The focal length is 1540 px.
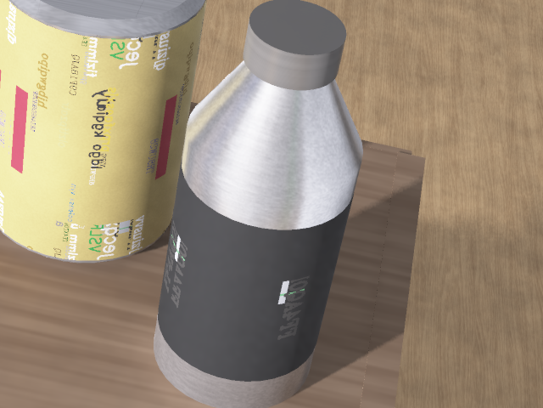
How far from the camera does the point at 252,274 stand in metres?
0.49

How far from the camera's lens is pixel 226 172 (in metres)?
0.47

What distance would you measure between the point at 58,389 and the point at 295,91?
5.57 inches

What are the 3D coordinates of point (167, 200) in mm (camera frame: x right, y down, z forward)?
(-39, -1, 582)

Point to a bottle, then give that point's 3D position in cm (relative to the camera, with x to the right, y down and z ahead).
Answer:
(260,215), at (-0.4, 0.4, 47.9)

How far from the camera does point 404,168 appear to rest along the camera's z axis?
65.6cm

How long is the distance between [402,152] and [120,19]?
0.627 feet

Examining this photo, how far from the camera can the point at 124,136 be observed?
0.54 meters

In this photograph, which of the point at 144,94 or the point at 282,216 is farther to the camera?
the point at 144,94

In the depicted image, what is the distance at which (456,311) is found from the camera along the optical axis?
2336 mm

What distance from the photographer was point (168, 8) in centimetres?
52.1

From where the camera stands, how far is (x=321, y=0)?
2.95 m

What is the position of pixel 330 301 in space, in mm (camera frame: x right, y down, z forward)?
(22, 37, 586)

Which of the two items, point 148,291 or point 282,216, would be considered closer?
point 282,216

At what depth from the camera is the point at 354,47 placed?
2.85 metres

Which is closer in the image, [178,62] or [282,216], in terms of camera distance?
[282,216]

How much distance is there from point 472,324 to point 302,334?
5.989ft

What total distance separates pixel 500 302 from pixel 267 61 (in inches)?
76.71
